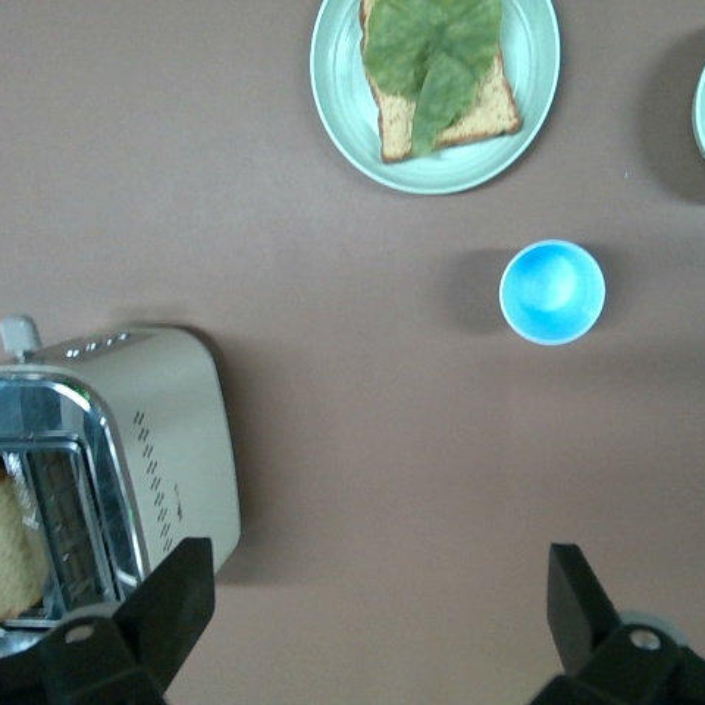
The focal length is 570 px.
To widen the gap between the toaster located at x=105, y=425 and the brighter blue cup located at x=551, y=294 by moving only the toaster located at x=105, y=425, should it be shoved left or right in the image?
left
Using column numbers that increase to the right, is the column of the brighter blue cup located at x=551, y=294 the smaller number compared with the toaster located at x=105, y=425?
no
